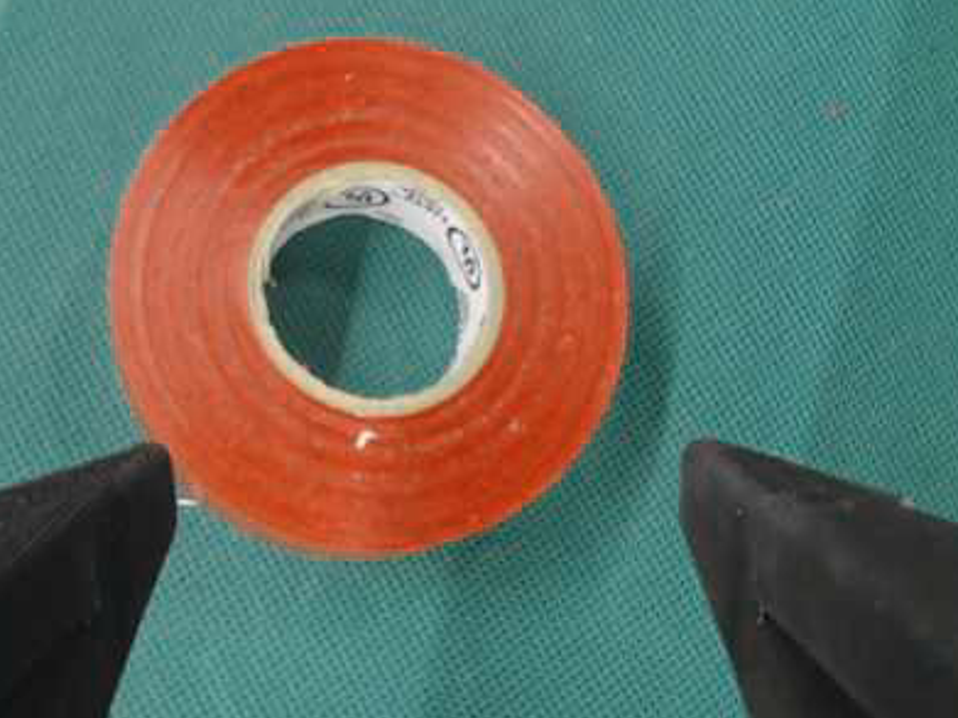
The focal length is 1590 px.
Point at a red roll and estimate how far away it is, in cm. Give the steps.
Location: (398, 133)
Endpoints: (368, 40), (368, 557)
Size in pixels = 557 - 40 = 517 px
Actual size: about 7.4 cm
Distance from the camera = focal length * actual size / size in pixels = 1590 * 7.4 / 517 = 22.8 cm
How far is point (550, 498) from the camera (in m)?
0.24
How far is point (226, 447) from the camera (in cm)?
21.6
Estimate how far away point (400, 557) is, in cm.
23.7
